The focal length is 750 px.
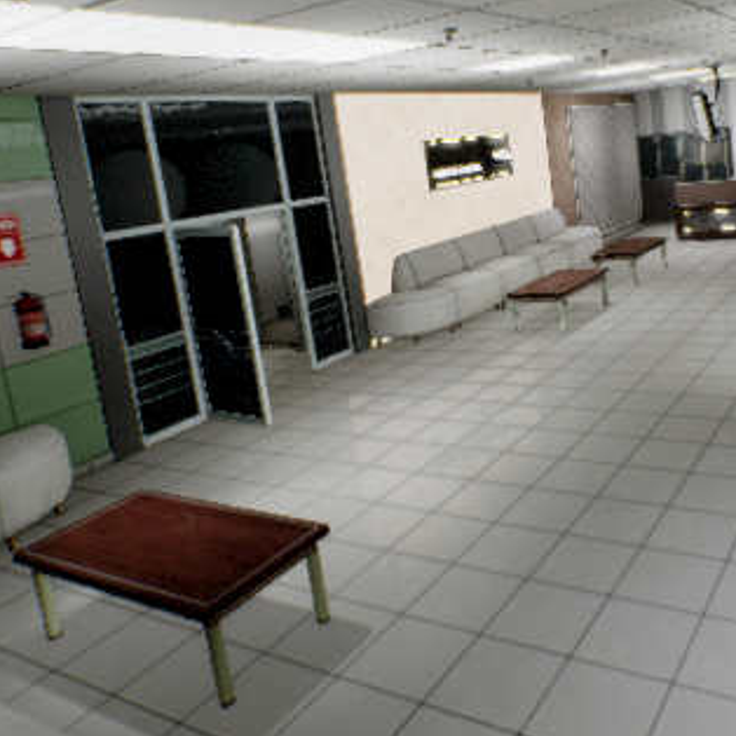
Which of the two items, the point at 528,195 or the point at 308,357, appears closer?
the point at 308,357

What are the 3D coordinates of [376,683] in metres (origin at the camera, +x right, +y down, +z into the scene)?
(0.09, 1.44, 3.85)

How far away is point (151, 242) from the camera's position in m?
7.75

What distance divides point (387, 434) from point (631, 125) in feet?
43.0

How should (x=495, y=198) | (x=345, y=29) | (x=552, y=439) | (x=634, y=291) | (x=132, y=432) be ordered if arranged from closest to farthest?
(x=345, y=29)
(x=552, y=439)
(x=132, y=432)
(x=634, y=291)
(x=495, y=198)

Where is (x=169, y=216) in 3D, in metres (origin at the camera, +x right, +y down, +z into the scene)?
(-1.89, -1.56, 7.87)

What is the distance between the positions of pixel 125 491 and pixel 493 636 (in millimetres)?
3909

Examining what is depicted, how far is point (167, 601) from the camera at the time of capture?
3.92 meters

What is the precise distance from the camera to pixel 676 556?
13.7 feet

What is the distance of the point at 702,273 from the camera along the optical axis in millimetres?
11150

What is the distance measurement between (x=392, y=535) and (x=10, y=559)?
274 cm

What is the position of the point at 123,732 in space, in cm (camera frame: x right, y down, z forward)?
(-103, 160, 398)

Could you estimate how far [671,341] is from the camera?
8018 mm

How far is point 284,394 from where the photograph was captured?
8742 mm

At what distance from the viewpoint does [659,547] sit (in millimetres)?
4315

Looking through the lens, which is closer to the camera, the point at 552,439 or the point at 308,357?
the point at 552,439

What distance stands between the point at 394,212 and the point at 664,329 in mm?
4032

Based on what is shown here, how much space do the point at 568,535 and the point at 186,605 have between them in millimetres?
2188

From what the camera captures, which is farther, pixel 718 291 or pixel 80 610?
pixel 718 291

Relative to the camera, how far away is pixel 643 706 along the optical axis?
3256 millimetres

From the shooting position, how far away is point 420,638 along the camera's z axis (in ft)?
13.4

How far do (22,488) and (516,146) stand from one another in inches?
378

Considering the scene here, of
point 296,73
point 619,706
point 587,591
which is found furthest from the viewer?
point 296,73
